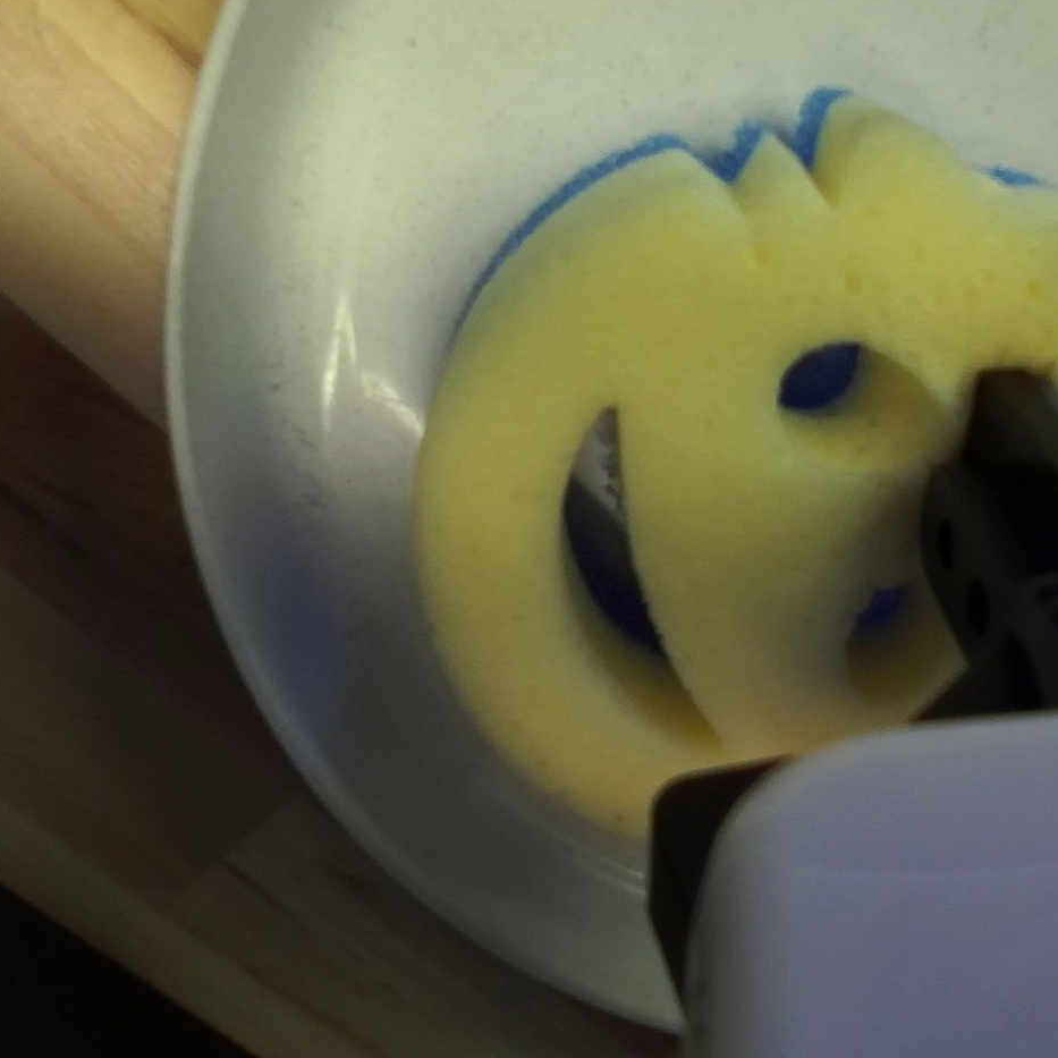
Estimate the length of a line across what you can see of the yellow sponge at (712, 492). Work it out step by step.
True size ≈ 10.6 cm
Edges: (556, 798), (904, 118)
Size in the image = √((904 - 556)² + (798 - 118)²) = 764 px
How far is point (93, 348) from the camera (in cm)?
18.3
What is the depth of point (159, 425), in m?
0.19
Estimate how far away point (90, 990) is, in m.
0.23
